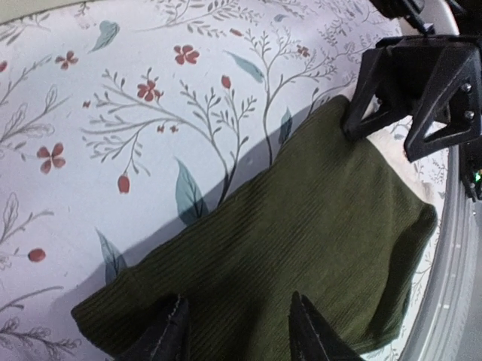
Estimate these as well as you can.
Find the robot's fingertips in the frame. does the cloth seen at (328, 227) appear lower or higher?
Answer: The cloth seen at (328, 227) is higher in the frame.
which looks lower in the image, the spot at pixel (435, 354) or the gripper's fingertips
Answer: The spot at pixel (435, 354) is lower in the image.
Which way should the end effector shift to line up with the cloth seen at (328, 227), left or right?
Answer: Easy: right.
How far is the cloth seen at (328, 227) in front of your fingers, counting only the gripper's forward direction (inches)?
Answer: 2.0 inches or so.
